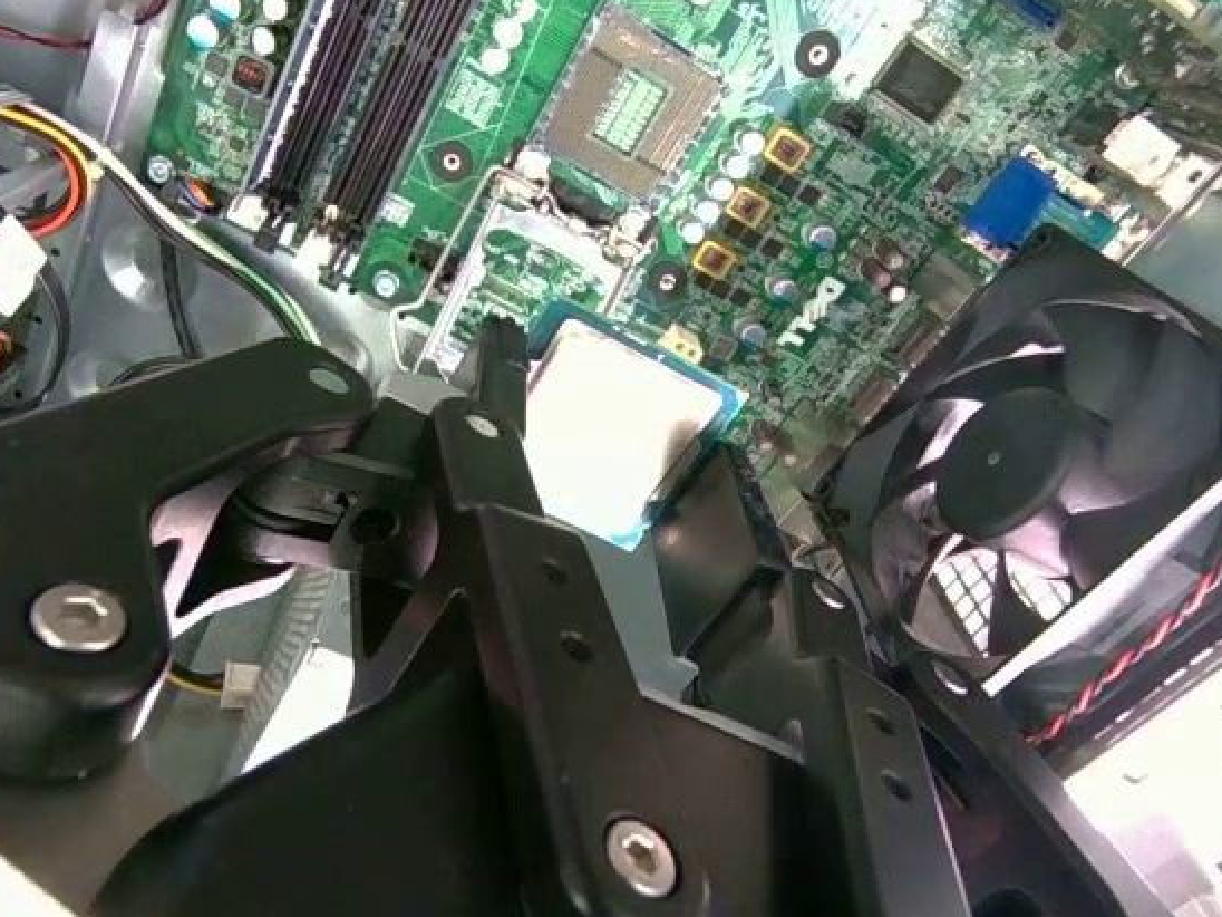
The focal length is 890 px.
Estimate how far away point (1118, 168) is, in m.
0.23
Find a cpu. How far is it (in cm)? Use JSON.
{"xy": [621, 422], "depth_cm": 15.0}
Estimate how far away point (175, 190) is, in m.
0.26
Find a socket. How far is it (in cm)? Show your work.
Pixel: (634, 92)
Opposite edges: (571, 71), (689, 144)
Apparent size = sqrt((689 - 571)^2 + (144 - 71)^2) = 139 px
Real size ≈ 3.9 cm
Distance from the camera = focal length * real size / apparent size = 890 * 3.9 / 139 = 25.0 cm
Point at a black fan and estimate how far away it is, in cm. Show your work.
Pixel: (1031, 467)
Opposite edges: (901, 623), (1167, 300)
Apparent size = sqrt((1167 - 901)^2 + (623 - 300)^2) = 418 px
Real size ≈ 8.9 cm
Distance from the camera = focal length * real size / apparent size = 890 * 8.9 / 418 = 18.9 cm
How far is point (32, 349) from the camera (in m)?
0.29
